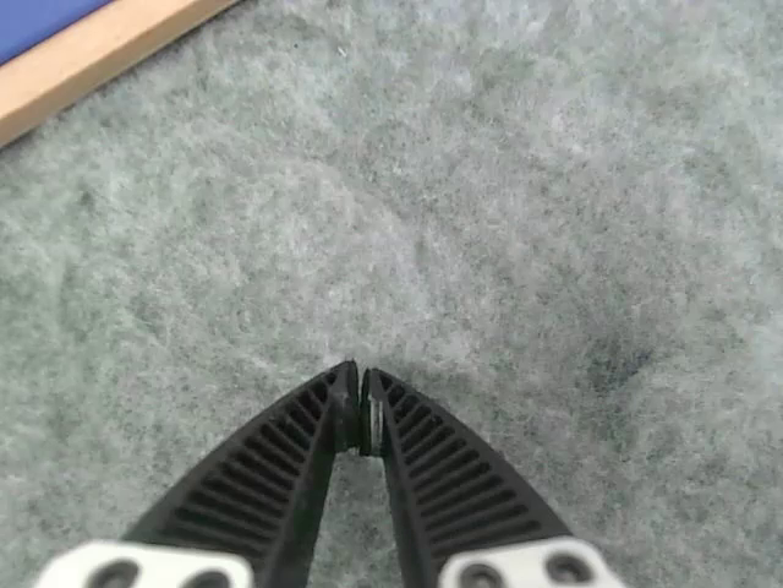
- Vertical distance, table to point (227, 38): 0.0 centimetres
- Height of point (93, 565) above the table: 5.8 centimetres
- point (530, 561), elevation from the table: 6.6 centimetres
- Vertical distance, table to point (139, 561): 5.7 centimetres
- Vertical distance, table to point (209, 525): 4.5 centimetres
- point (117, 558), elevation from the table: 5.7 centimetres
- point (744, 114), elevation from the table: 0.0 centimetres
